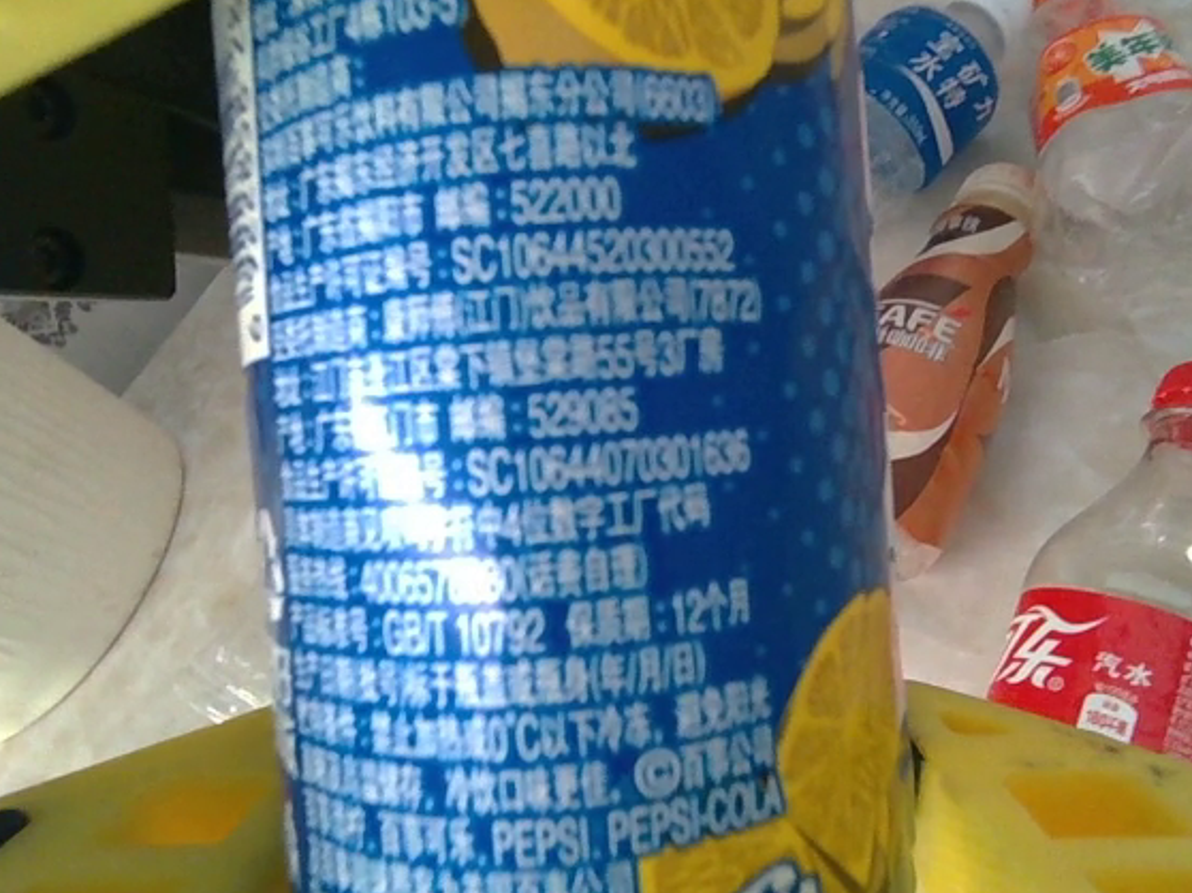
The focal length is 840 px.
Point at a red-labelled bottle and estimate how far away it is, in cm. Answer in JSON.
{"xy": [1158, 620], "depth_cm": 18.9}
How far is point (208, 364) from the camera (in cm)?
59.1
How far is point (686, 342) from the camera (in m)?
0.057
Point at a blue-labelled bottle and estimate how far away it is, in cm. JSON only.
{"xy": [541, 122], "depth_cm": 5.5}
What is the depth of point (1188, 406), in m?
0.229
